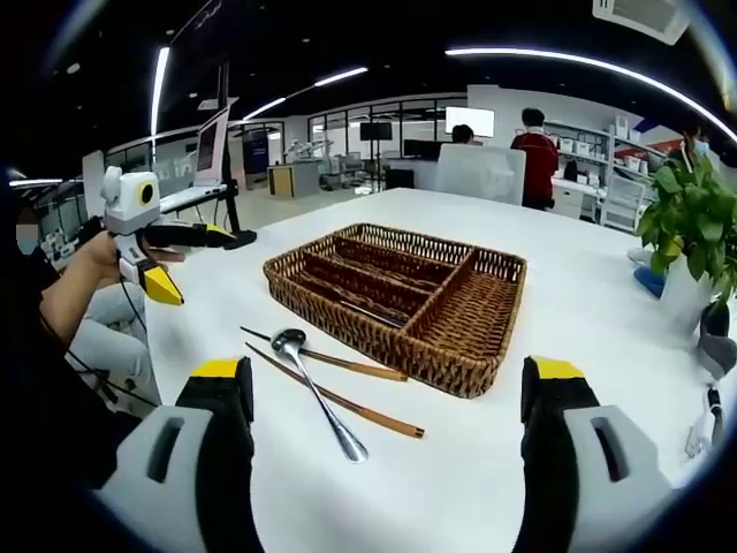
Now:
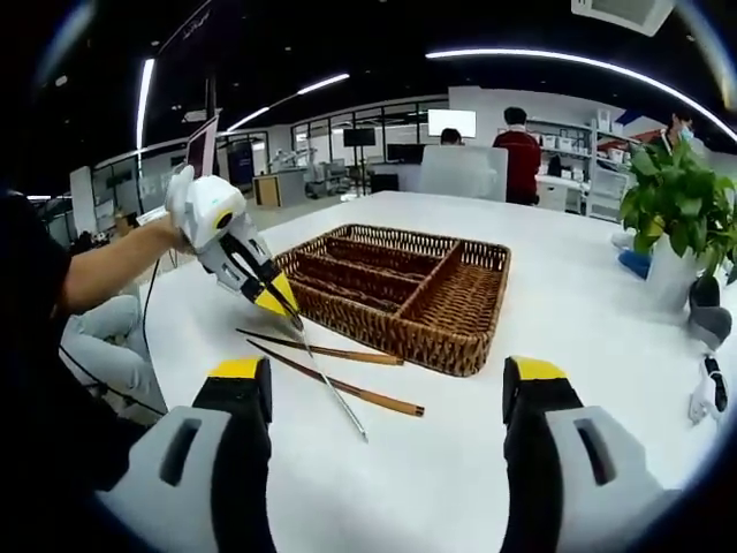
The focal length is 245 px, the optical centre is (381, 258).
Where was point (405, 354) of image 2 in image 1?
[410, 370]
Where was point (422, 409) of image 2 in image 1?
[422, 431]
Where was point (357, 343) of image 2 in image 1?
[360, 354]
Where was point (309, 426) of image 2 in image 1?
[304, 441]
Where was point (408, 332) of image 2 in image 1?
[414, 350]
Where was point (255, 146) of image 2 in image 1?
[270, 136]
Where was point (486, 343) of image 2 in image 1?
[495, 368]
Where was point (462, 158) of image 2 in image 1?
[479, 158]
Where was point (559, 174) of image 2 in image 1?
[574, 179]
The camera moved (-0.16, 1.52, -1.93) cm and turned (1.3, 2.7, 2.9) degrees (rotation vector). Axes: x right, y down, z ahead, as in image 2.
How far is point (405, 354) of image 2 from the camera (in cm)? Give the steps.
In image 1: (410, 370)
Lens distortion: too large to triangulate
Depth ≈ 24.8 cm
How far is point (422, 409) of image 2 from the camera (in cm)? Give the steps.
In image 1: (422, 431)
Lens distortion: too large to triangulate
Depth ≈ 18.6 cm
